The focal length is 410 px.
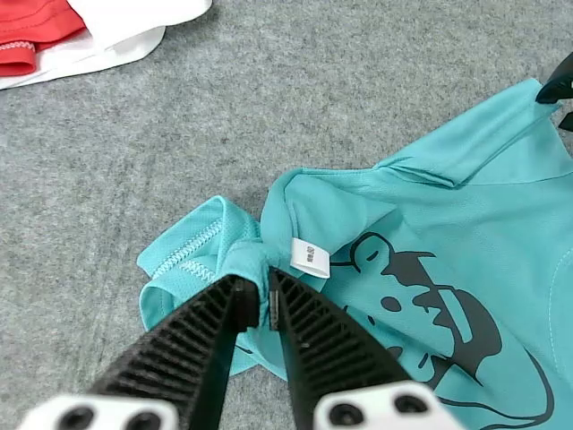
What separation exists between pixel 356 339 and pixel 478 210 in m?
0.173

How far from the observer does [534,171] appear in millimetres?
244

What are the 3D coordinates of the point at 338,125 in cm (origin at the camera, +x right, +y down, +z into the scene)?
(4.0, -5.3, 25.6)

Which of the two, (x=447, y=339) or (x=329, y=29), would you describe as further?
(x=329, y=29)

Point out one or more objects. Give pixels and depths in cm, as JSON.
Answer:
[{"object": "white neck tag", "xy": [306, 258], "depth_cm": 16.7}]

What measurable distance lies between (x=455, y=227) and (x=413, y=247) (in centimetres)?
2.8

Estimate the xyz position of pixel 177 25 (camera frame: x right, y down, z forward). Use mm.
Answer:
(-64, -121, 268)

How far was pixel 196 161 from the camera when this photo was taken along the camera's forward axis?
0.248 meters

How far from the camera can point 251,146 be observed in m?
0.252

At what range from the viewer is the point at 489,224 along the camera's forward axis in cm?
23.4

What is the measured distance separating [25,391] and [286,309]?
193 millimetres

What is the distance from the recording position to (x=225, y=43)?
26.4 centimetres

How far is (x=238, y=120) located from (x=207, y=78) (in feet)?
0.113

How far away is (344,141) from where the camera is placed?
0.254 m

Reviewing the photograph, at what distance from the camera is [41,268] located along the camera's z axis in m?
0.234

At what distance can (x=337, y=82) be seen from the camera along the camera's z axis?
26.2 cm
